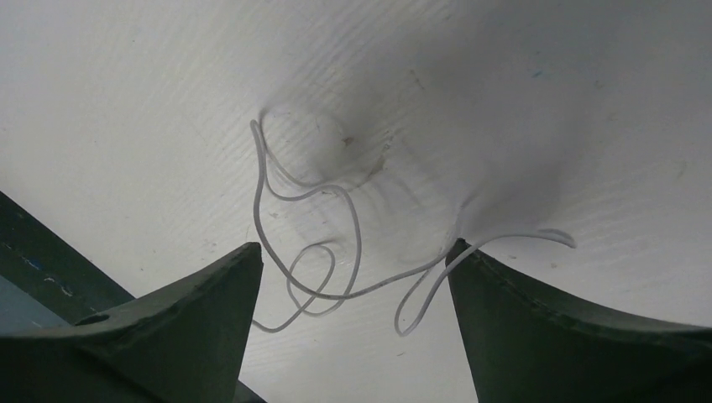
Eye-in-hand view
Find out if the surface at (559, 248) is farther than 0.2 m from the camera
No
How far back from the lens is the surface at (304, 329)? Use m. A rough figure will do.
Around 0.24 m
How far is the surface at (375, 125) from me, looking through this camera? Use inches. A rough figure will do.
Around 6 in
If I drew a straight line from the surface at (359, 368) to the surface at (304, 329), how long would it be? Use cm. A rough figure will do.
Around 5 cm
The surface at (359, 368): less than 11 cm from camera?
No
